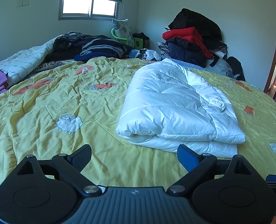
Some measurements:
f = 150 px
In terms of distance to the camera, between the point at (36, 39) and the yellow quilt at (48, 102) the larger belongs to the point at (36, 39).
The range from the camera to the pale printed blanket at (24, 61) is 0.67 m.
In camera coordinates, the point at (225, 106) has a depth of 0.31 m.
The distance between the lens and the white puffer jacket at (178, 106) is 0.26 m.
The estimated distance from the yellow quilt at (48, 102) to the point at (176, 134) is 0.35 m.
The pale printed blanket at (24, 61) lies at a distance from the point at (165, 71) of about 0.84 m.
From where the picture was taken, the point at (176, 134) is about 0.24 m away.
